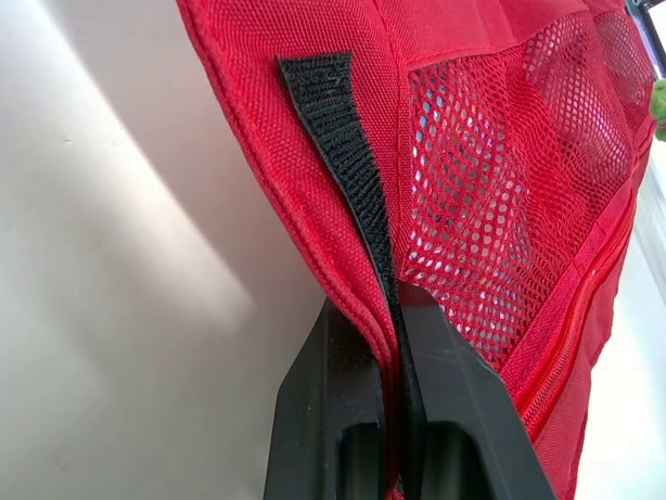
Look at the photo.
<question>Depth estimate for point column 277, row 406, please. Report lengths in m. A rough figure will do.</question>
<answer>0.06 m, roughly.</answer>
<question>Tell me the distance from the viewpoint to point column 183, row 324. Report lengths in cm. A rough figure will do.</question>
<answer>Estimated at 8 cm.</answer>
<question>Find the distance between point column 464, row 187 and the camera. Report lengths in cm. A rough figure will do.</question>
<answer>Looks like 11 cm.</answer>
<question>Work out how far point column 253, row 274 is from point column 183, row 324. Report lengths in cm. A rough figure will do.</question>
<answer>It's about 2 cm.</answer>
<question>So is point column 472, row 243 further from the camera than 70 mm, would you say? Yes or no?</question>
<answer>yes</answer>
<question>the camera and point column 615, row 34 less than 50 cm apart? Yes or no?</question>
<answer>yes</answer>
